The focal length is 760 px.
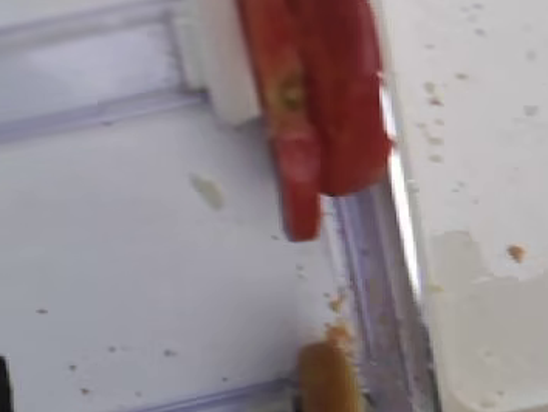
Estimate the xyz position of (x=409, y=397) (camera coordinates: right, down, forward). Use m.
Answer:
(0.051, 0.071, 0.280)

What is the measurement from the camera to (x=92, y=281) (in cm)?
26.3

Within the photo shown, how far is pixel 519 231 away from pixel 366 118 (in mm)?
104

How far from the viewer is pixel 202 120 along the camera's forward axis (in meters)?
0.25

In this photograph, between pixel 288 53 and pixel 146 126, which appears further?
pixel 146 126

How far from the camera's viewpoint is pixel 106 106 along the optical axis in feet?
0.81

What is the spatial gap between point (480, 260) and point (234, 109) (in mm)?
116

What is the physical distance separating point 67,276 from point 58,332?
0.070ft

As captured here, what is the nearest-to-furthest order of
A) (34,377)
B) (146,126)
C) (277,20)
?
(277,20), (146,126), (34,377)

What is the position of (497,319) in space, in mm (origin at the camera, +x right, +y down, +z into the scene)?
(81, 41, 272)

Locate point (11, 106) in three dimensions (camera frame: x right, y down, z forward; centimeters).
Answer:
(-8.3, -3.2, 24.7)

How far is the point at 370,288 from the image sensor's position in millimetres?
269

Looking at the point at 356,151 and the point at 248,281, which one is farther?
the point at 248,281

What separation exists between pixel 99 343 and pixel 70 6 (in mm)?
114

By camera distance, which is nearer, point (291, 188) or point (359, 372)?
point (291, 188)

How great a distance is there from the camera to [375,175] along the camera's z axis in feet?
0.65

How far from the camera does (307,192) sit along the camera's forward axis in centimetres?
20.3

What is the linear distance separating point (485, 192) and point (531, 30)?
0.06 meters

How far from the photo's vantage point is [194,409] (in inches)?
10.93

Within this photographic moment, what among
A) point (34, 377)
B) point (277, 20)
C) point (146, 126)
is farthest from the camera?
point (34, 377)

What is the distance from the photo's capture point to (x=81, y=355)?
0.887 ft

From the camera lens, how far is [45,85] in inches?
9.66

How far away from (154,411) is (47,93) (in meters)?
0.12
